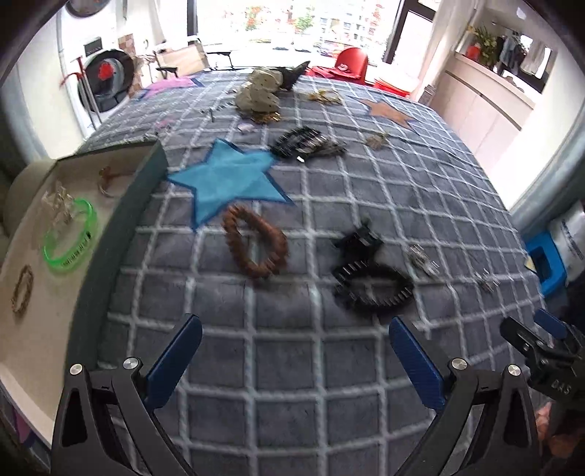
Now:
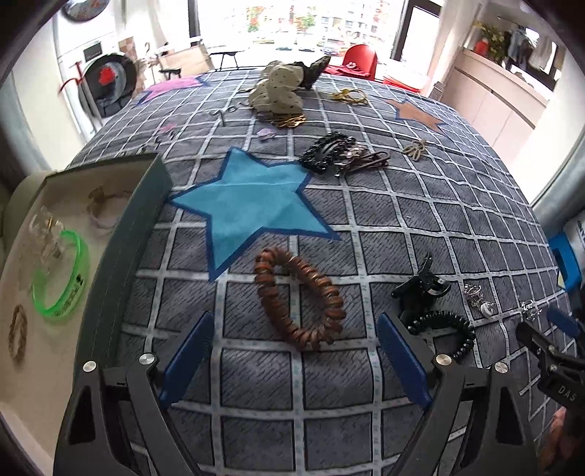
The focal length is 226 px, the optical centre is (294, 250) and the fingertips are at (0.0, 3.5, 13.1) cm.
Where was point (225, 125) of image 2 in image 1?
[213, 121]
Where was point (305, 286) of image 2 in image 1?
[262, 236]
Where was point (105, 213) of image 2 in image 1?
[112, 187]
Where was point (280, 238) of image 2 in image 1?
[247, 203]
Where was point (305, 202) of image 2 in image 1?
[270, 179]
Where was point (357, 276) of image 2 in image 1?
[304, 230]
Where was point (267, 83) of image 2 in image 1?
[250, 86]
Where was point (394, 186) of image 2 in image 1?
[348, 168]
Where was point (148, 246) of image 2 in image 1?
[146, 210]
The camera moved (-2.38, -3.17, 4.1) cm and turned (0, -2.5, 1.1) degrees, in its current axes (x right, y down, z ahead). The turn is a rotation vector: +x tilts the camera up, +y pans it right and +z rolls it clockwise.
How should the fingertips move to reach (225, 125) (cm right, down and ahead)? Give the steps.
In image 1: (213, 121)
Lens distortion: too large to triangulate
Estimated depth ≈ 22.2 cm
Right of the camera ≈ -7.9 cm
Down from the camera ≈ -14.4 cm
From the fingertips = (right, down, depth) - fingertips = (-7.9, -14.4, 22.2) - (0.0, 3.5, 13.1) = (-7.9, -17.9, 9.1) cm
Between the fingers? no
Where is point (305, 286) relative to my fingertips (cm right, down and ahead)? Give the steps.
In image 1: (262, 236)
Lens distortion: small
Without the rotation = (262, 236) rotated by (0, 2.5, -1.1) degrees = (272, 237)
Parallax in y = 237 - 286 = -49 px
Pixels from centre = 237 - 250 = -13 px
Depth = (focal length * move down - pixels from centre * move ahead) / parallax = (226 * (-3.17) - (-13) * 4.1) / (-49) = (-716.42 - (-53.3)) / (-49) = -663.12 / (-49) = 13.5 cm
Right of the camera = (x - centre x) * depth / focal length = (305 - 294) * 13.5 / 226 = 0.7 cm
Down from the camera = (y - centre y) * depth / focal length = (286 - 250) * 13.5 / 226 = 2.2 cm
From the fingertips = (right, down, depth) - fingertips = (0.7, 2.2, 13.5) - (0.0, 3.5, 13.1) = (0.7, -1.3, 0.4) cm
Between the fingers? maybe
